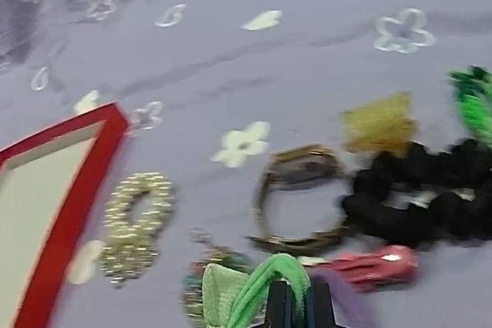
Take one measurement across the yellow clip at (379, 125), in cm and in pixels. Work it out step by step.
Real size ~ 3.8 cm
Edges: (346, 129), (415, 121)
Size in pixels = sqrt((415 - 346)**2 + (129 - 121)**2) = 69 px
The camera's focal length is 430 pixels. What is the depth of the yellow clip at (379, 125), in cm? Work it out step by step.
Distance = focal length * real size / size in pixels = 430 * 3.8 / 69 = 23.7 cm
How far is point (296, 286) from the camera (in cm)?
12.0
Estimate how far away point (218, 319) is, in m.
0.142
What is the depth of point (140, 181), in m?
0.301
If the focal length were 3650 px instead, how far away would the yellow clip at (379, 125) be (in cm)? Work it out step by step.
Distance = focal length * real size / size in pixels = 3650 * 3.8 / 69 = 201.0 cm
